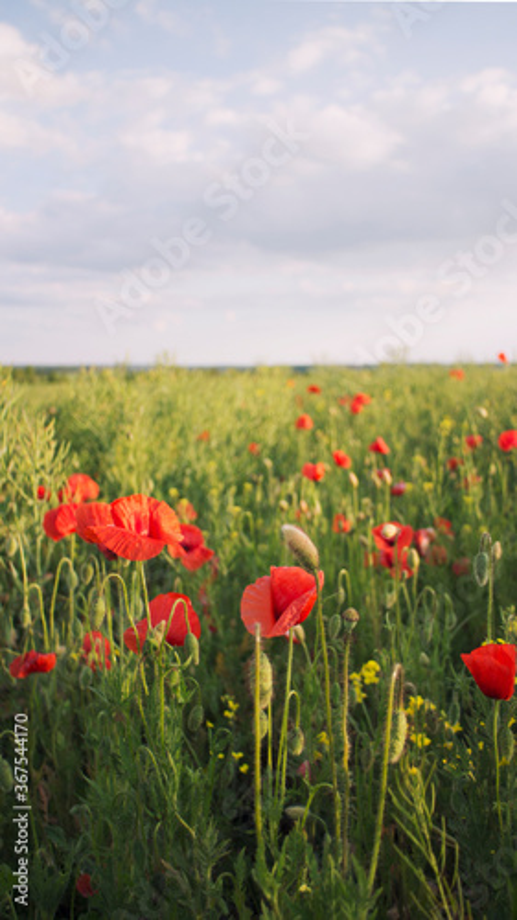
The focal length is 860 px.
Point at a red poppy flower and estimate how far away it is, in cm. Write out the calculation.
Pixel: (129, 527)
Edge pixels: (78, 521), (181, 532)
Size in the image = sqrt((181 - 78)^2 + (532 - 521)^2) = 104 px
Actual size ≈ 6.8 cm
Distance = focal length * actual size / size in the image = 860 * 6.8 / 104 = 56.2 cm
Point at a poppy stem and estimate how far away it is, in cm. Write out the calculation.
Pixel: (326, 703)
Edge pixels: (315, 571), (337, 847)
Size in the image = sqrt((337 - 315)^2 + (847 - 571)^2) = 277 px
Actual size ≈ 15.7 cm
Distance = focal length * actual size / size in the image = 860 * 15.7 / 277 = 48.7 cm
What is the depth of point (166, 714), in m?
0.574
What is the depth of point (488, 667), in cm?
51.7
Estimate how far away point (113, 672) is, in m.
0.606
